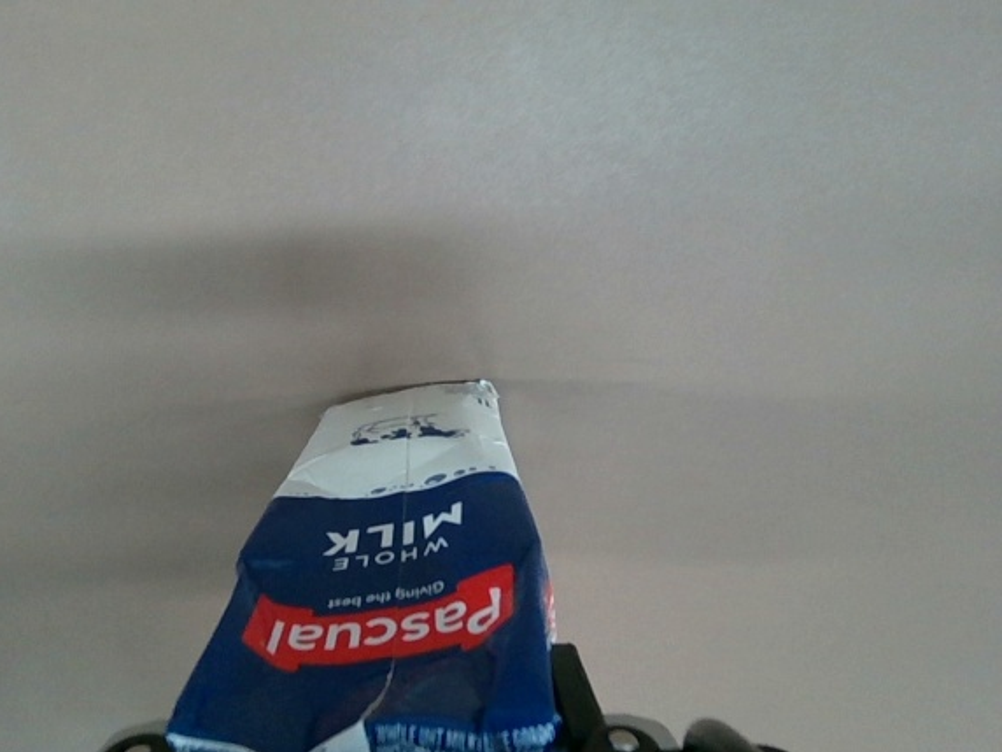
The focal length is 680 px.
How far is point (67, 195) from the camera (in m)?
0.254
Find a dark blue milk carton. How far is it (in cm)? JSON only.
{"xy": [368, 688], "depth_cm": 10.9}
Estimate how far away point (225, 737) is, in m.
0.102
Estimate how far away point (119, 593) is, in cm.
31.1
